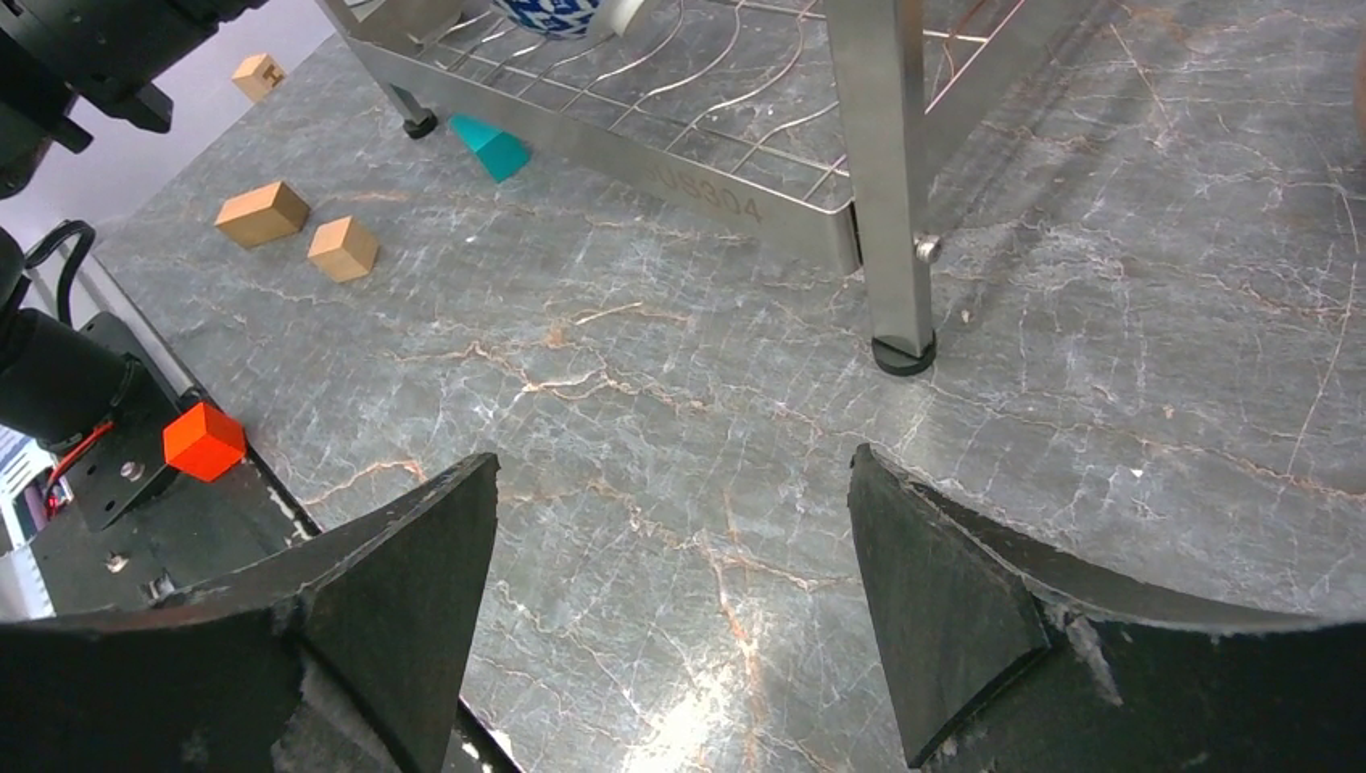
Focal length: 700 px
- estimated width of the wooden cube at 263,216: 3.3 centimetres
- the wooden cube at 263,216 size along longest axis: 5.5 centimetres
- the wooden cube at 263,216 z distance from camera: 45.4 centimetres
